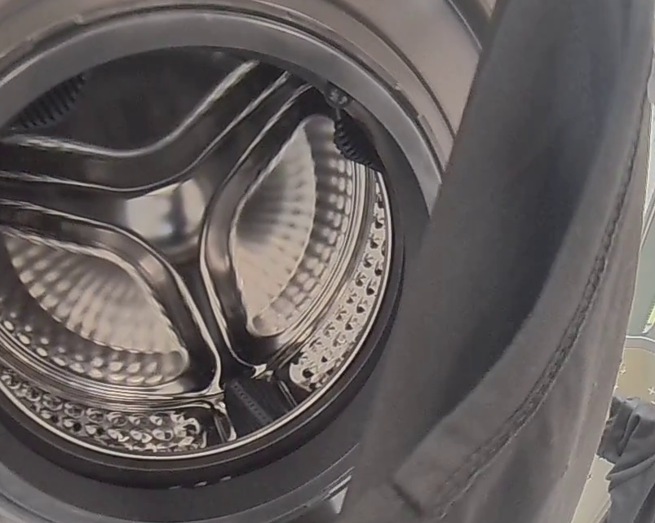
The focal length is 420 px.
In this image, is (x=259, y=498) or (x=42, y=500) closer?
(x=42, y=500)

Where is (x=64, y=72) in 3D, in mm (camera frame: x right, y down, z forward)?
(-105, -77, 155)

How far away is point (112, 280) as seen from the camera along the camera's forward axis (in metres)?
0.473

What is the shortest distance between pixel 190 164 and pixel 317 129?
0.553 feet

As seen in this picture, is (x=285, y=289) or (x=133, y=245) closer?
(x=133, y=245)

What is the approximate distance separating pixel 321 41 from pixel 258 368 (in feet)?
1.554

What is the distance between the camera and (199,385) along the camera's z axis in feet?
1.814

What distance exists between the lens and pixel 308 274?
587 millimetres

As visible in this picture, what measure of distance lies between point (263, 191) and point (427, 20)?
1.117ft

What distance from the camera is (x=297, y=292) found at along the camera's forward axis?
1.924 feet

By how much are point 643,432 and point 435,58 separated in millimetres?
495

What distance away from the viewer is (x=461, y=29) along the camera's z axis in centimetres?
21.6

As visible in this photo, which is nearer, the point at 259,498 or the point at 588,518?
the point at 259,498

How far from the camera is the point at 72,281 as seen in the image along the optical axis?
45.5 cm

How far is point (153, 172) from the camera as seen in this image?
0.440m

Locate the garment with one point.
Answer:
[502, 329]

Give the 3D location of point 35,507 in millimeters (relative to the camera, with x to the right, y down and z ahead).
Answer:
(-178, 133, 200)

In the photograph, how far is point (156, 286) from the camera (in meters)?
0.493
